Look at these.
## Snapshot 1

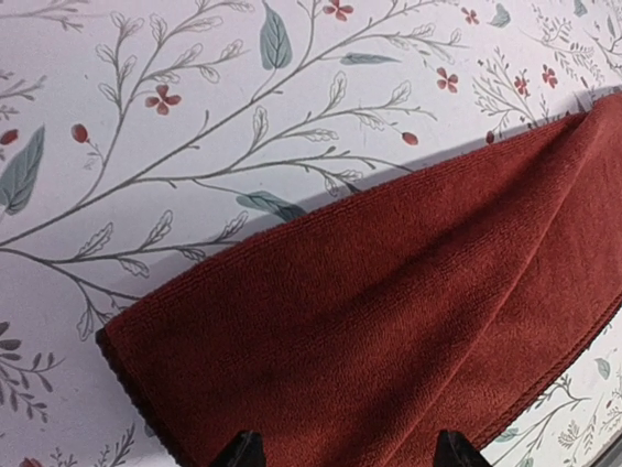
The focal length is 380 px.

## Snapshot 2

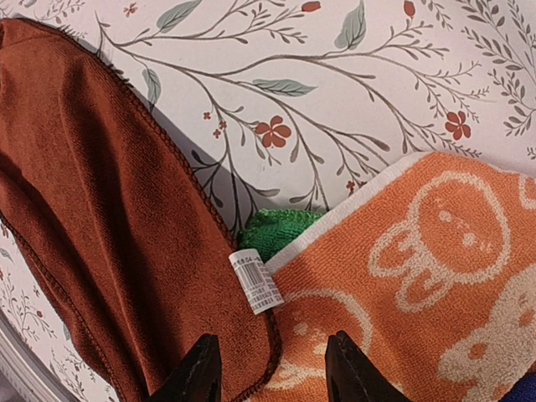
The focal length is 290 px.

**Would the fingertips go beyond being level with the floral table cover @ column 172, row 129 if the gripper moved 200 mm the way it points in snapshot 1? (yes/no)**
yes

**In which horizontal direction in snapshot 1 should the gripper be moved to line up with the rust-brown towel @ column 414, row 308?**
right

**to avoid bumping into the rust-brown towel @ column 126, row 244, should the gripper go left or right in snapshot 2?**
right

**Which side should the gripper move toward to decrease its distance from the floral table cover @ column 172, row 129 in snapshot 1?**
left

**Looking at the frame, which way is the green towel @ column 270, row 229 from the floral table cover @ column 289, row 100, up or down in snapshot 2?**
down

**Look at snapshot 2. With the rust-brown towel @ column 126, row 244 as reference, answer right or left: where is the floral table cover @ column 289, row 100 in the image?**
right

